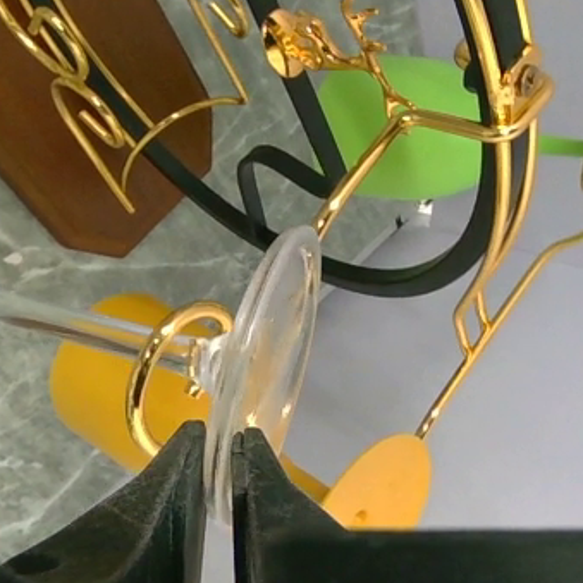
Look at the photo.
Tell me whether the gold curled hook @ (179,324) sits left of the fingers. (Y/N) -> Y.
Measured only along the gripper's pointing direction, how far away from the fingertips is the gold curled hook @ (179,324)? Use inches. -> 0.8
